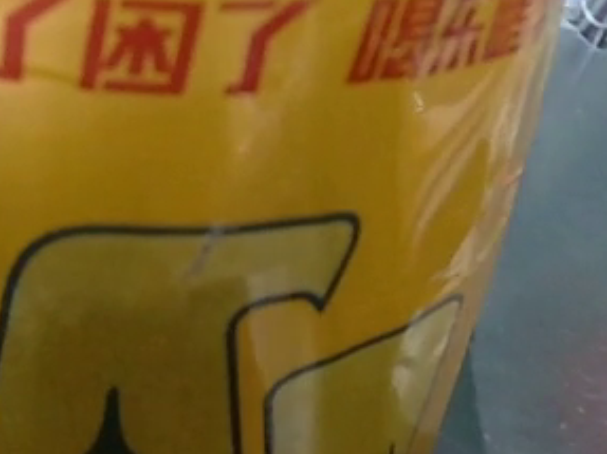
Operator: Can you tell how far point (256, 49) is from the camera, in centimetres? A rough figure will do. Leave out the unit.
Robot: 5
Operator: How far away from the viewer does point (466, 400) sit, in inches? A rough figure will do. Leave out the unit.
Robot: 21
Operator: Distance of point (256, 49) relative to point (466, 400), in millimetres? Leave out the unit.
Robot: 517
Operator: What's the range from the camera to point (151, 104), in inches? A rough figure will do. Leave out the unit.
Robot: 2
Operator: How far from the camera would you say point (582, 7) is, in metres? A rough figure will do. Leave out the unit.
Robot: 0.83
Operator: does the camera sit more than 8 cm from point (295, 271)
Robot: No
